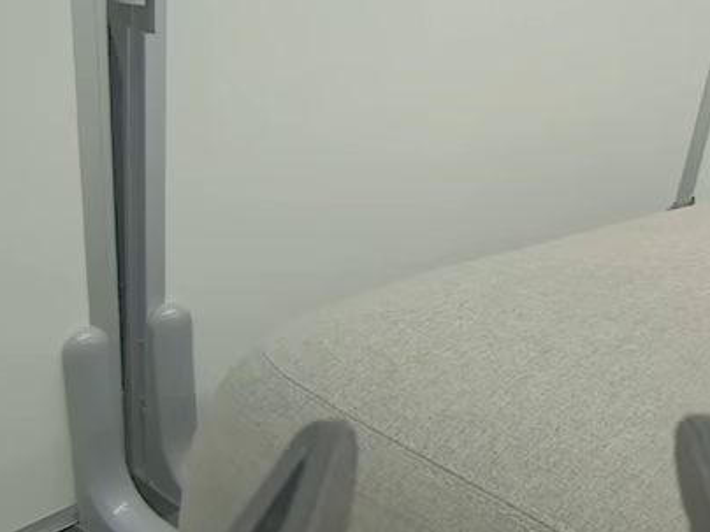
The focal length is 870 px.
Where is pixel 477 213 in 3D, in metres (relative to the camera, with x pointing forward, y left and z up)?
(1.067, -0.152, 0.066)

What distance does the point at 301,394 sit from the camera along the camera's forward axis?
485 mm

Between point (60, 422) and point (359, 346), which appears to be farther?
point (60, 422)

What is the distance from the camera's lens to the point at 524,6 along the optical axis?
99.3 centimetres

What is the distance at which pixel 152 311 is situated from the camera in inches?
30.79

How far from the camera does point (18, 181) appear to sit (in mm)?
668

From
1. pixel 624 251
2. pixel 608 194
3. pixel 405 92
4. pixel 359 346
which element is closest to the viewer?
pixel 359 346

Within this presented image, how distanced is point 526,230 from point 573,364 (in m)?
0.706

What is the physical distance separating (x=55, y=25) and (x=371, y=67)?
1.003ft

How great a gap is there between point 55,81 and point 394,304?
0.972 ft

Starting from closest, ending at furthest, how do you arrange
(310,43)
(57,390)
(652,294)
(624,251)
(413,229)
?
(652,294)
(624,251)
(57,390)
(310,43)
(413,229)

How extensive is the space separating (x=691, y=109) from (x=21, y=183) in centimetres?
106.3

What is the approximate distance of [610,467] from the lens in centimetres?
38.0

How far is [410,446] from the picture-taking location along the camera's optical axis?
426mm

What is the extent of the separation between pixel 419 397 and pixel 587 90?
2.623ft

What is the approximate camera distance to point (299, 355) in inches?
20.17

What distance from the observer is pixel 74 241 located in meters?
0.716

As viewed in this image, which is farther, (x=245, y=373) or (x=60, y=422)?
(x=60, y=422)

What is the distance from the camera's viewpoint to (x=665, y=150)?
1.344 metres

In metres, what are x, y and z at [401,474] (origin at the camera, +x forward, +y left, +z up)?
(0.419, -0.022, -0.103)

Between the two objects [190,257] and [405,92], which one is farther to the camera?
[405,92]

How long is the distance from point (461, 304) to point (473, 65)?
0.496m

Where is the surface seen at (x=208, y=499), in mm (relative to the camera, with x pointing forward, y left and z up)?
(525, 86, -139)
